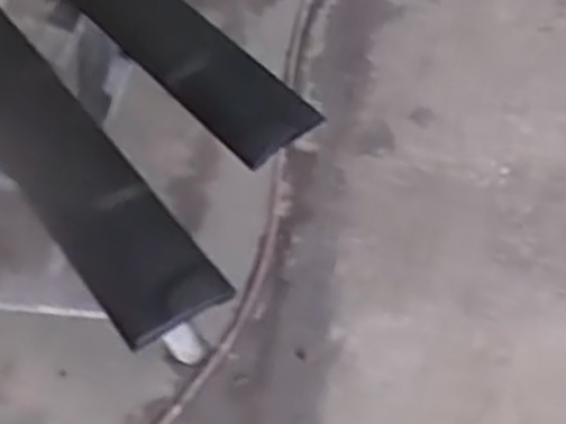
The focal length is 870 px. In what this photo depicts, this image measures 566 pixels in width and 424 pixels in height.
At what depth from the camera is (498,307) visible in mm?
1516

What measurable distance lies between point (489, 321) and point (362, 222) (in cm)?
29.7

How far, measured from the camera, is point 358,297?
5.106 feet

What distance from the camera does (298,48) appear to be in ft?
6.535

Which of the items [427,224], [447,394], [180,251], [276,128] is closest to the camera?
[180,251]

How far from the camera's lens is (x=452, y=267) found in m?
1.573

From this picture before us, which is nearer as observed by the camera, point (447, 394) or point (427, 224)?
point (447, 394)

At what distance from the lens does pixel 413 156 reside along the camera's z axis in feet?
5.657

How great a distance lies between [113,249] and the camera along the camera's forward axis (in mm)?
1022

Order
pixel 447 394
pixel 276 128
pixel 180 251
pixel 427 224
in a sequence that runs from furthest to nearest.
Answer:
pixel 427 224 → pixel 447 394 → pixel 276 128 → pixel 180 251

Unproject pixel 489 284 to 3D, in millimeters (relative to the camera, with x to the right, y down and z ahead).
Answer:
(369, 129, 1544)

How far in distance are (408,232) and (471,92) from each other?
1.329ft

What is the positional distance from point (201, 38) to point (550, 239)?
0.743 metres

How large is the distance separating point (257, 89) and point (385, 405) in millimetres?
580

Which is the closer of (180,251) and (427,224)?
(180,251)

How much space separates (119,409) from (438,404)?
532 mm

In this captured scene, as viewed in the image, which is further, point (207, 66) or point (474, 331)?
point (474, 331)

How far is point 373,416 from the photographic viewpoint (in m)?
1.441

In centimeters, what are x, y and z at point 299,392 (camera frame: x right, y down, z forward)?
(2.8, 30.2, 148.0)

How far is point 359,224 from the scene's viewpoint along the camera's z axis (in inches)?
64.08

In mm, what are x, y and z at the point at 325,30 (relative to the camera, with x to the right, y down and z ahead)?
(99, -426, 2009)

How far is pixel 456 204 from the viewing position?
1635 millimetres

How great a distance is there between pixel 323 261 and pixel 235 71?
0.485m
